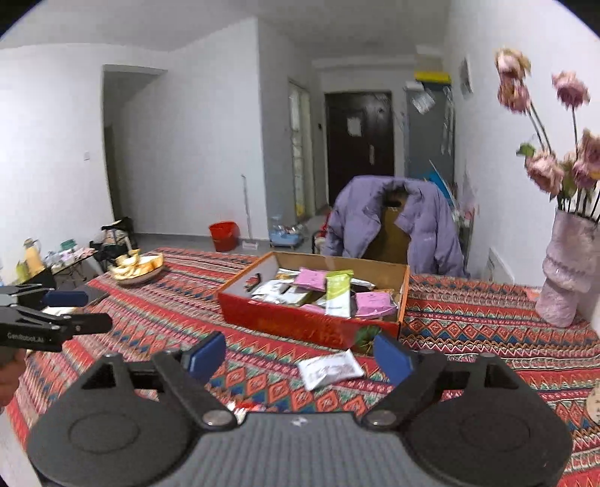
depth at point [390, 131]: 160.2 inches
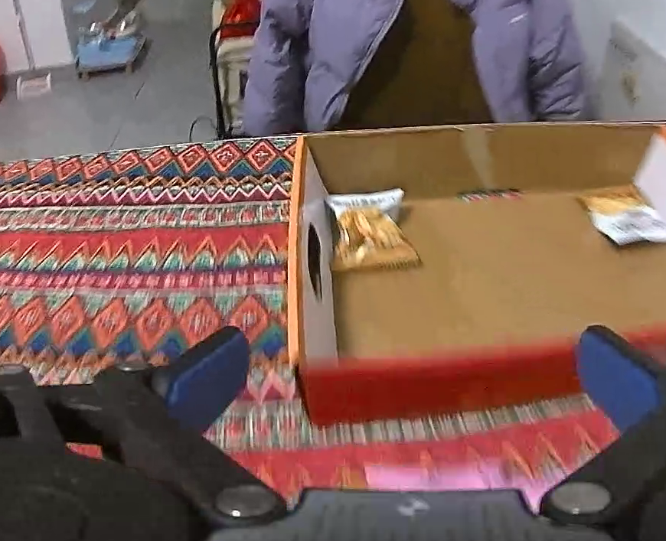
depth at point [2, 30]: 88.6 inches
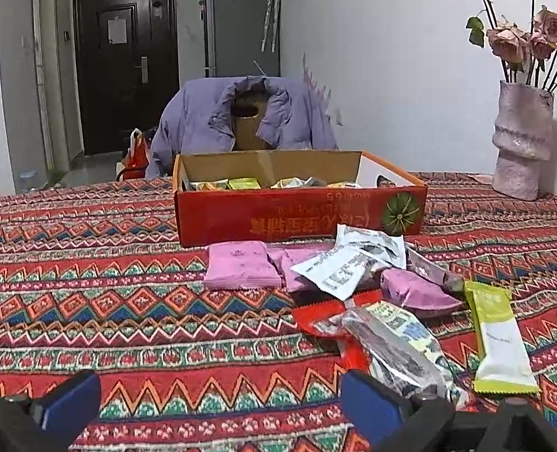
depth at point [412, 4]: 51.1 inches
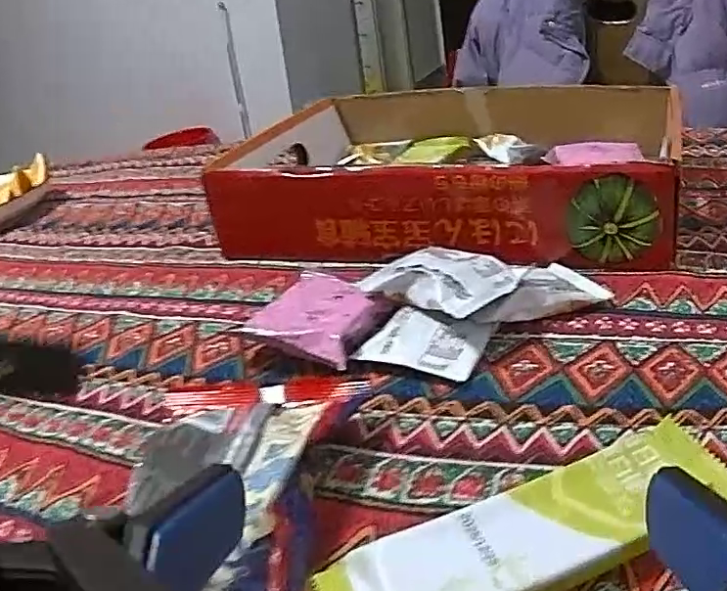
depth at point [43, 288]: 21.9 inches
